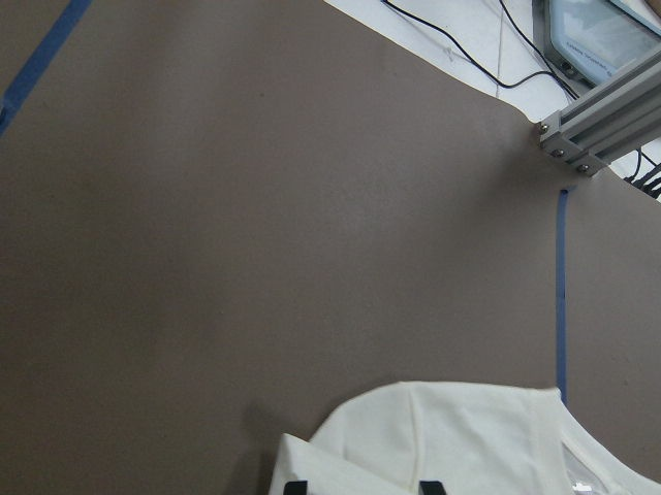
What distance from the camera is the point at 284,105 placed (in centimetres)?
33.1

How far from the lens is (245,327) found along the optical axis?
0.266 m

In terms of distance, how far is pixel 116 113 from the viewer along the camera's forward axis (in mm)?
276

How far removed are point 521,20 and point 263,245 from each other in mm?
637

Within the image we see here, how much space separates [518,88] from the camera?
651 mm

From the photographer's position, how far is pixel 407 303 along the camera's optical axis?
320 millimetres

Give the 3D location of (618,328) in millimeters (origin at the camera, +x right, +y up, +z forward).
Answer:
(244, -66, 407)

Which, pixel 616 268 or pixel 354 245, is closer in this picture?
pixel 354 245

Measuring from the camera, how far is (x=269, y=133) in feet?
1.041

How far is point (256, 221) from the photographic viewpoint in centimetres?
29.2

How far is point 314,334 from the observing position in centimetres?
28.3

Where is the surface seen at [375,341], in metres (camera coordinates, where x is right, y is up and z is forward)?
(0.028, -0.057, 0.299)

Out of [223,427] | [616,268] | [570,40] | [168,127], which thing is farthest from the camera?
[570,40]

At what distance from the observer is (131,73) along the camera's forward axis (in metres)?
0.288

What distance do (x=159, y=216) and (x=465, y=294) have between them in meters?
0.213

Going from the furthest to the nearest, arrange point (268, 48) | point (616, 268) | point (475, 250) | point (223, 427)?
1. point (616, 268)
2. point (475, 250)
3. point (268, 48)
4. point (223, 427)

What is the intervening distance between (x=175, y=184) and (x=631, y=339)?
0.389 meters

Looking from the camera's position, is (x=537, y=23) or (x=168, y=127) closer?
(x=168, y=127)

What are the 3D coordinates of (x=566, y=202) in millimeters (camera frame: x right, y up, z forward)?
(212, 43, 433)

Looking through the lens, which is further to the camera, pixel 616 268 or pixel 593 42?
pixel 593 42

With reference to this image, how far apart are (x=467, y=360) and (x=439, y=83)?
0.235m

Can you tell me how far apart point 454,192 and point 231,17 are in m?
0.208

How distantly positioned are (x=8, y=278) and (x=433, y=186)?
0.910ft
